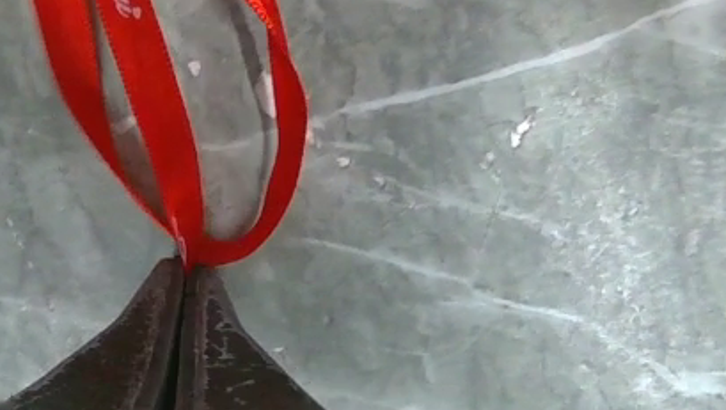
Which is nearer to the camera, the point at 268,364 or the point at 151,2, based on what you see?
the point at 268,364

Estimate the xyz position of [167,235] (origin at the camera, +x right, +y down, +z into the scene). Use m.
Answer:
(-0.039, 0.006, 0.148)

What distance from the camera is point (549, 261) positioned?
15.5cm

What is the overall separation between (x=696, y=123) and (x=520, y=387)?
2.34 inches

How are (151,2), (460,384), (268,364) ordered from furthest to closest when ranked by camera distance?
(460,384) > (151,2) > (268,364)

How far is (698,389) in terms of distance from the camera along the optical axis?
163 millimetres

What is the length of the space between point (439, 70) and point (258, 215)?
0.143 ft

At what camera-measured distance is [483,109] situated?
5.83 inches

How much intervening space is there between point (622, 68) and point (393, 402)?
77 mm

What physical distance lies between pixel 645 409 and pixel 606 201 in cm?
4.3

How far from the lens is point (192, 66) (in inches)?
5.57

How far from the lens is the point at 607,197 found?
154mm

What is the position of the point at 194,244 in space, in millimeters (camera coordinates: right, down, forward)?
(-33, 8, 148)

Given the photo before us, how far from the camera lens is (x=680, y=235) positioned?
156 mm

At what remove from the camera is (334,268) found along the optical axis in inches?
5.99

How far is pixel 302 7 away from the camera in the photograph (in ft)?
0.463

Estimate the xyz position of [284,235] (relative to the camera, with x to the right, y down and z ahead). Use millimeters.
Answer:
(-16, 6, 150)

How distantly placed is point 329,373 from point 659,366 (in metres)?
0.064

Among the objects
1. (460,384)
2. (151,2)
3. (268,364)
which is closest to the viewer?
(268,364)

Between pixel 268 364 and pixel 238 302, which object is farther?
pixel 238 302

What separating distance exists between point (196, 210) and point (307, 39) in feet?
0.126

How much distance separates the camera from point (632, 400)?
0.163 m

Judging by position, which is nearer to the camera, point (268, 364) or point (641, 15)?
point (268, 364)
